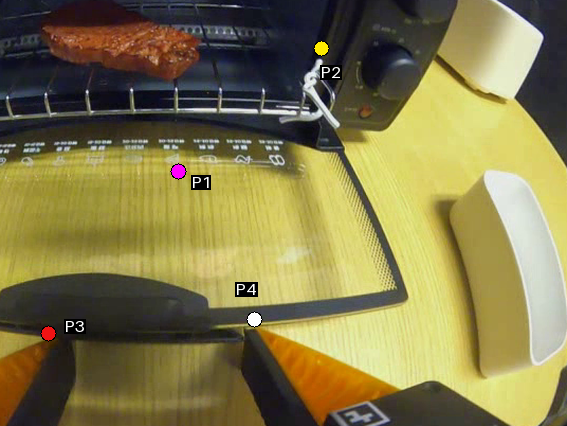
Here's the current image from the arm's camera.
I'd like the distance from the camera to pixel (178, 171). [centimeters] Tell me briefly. Around 20.4cm.
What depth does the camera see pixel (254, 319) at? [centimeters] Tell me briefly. 16.7cm or so.
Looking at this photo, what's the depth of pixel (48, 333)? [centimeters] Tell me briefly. Depth: 12.9cm.
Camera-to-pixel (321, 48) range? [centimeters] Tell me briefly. Depth: 18.2cm.
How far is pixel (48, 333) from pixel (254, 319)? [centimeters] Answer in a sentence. It's about 10.3cm.
